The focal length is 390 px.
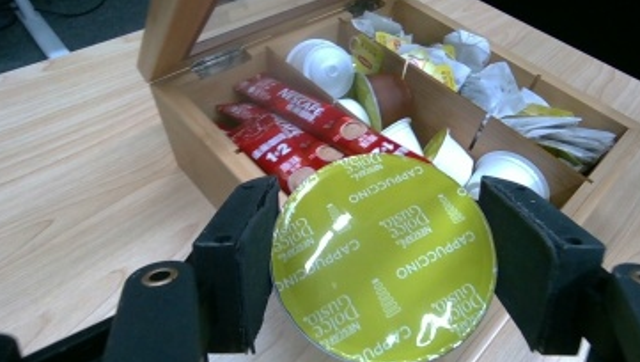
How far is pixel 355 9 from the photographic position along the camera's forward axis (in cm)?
30.8

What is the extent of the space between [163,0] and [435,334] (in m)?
0.16

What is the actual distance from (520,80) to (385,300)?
266 mm

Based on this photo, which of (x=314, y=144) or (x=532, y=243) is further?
(x=314, y=144)

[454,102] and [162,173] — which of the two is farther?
[162,173]

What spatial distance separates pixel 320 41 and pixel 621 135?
0.21 m

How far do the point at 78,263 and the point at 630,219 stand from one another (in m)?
0.39

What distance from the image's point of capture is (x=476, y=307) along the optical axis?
0.238 feet

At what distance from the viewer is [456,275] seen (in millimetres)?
75

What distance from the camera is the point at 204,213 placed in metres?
0.27

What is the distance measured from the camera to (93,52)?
0.38 meters

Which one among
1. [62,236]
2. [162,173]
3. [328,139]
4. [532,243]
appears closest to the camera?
[532,243]

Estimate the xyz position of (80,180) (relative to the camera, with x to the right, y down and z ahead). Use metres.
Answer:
(-0.170, -0.001, 0.282)

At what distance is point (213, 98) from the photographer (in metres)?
0.26

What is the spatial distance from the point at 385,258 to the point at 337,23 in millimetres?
263

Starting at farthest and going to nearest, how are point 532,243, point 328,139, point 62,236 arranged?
point 62,236
point 328,139
point 532,243

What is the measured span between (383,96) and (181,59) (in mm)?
125

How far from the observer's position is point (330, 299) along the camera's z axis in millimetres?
74

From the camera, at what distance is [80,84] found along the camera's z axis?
345mm

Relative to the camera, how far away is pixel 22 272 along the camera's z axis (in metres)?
0.24

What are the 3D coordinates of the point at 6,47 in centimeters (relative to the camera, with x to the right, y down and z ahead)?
(-110.9, -47.4, 142.0)

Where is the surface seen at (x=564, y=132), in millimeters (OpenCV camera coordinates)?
(155, -31, 235)

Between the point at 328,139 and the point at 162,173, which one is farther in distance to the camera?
the point at 162,173
